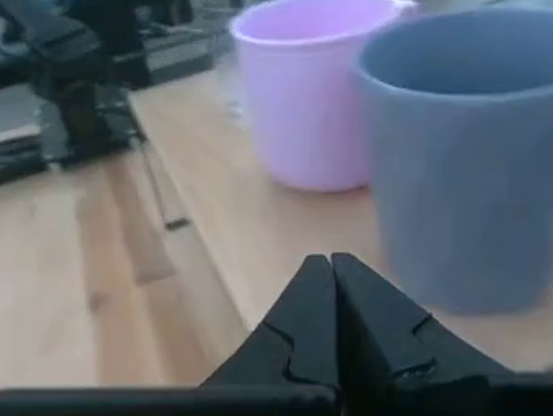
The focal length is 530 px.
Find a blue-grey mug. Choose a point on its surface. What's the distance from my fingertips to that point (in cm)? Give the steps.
Where the fingertips would meet: pixel (321, 273), depth ~ 10.9 cm
Blue-grey mug: pixel (488, 81), depth ~ 22.3 cm
Forward = object depth - fingertip depth = 22.3 - 10.9 = 11.4 cm
Right of the fingertips ~ 8.2 cm
Down from the fingertips ~ -6.1 cm
Total distance = sqrt(forward**2 + right**2 + down**2) = sqrt(11.4**2 + 8.2**2 + (-6.1)**2) = 15.3 cm
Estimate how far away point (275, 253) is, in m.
0.26
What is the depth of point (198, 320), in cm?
43.3
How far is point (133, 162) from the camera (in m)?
0.68
